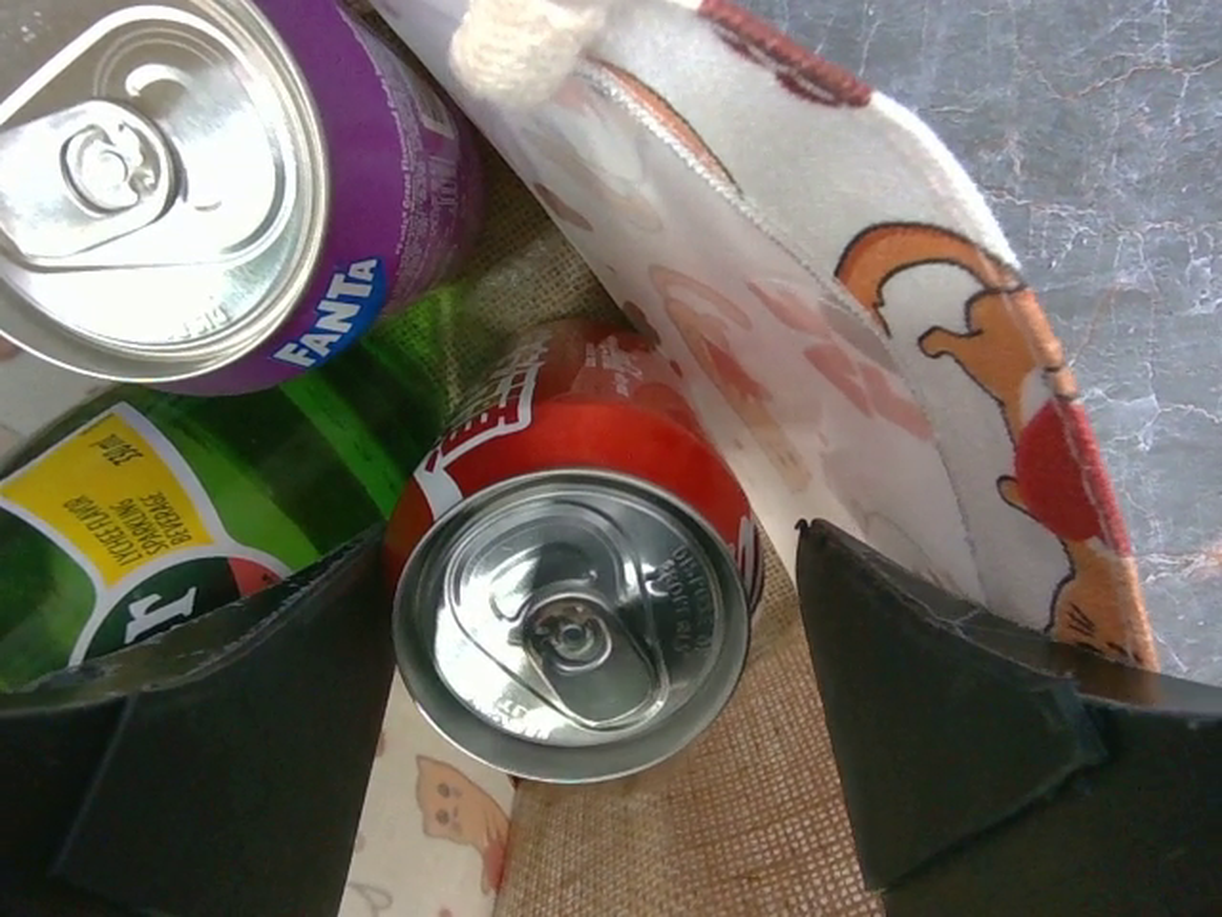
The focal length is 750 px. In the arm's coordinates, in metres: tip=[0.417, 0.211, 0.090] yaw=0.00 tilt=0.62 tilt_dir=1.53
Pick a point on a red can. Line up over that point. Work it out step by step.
Red can: at (569, 625)
Going straight down, the gripper lands at: (601, 545)
Error right in the picture ≈ -0.005 m
Error up in the picture ≈ 0.004 m
Picture right, in the arm's axes = (cos(yaw), sin(yaw)) = (cos(0.00), sin(0.00)) = (1.000, 0.000)
Picture up, in the arm's axes = (-sin(yaw), cos(yaw)) = (0.000, 1.000)
Move = error right * picture right + error up * picture up = -0.005 * (1.000, 0.000) + 0.004 * (0.000, 1.000) = (-0.005, 0.004) m
Target = tip + move = (0.417, 0.211) + (-0.005, 0.004) = (0.412, 0.215) m
Distance to move = sqrt((-0.005)^2 + 0.004^2) = 0.006 m
Lined up already (within 0.02 m)? 0.006 < 0.02, so yes
